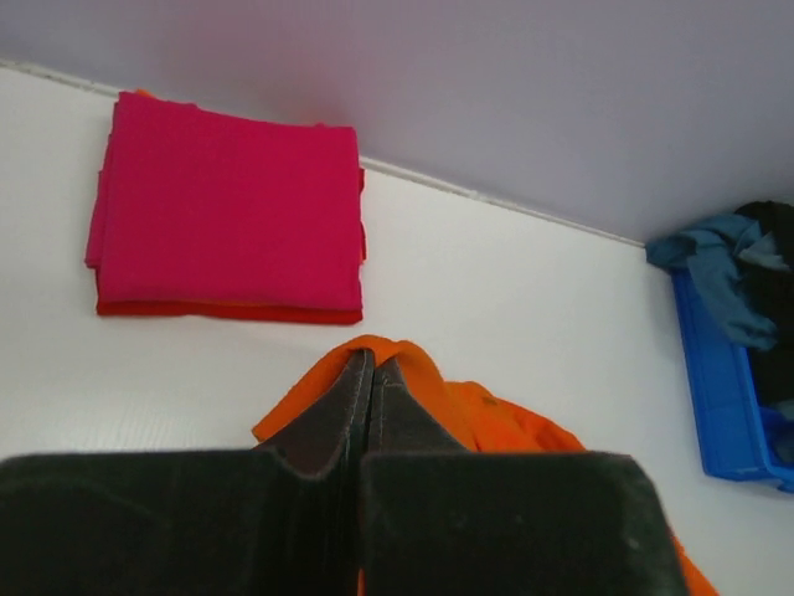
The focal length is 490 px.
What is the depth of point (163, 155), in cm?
47.9
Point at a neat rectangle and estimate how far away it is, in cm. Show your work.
Position in the image: (230, 204)
Edge pixels: (94, 202), (359, 213)
Span in pixels = sqrt((359 - 94)**2 + (213 - 202)**2) = 265 px
Physical span ~ 25.6 cm
Distance = focal length * physical span / span in pixels = 490 * 25.6 / 265 = 47.3 cm
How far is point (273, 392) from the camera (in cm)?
47.1
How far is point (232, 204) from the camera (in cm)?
48.4
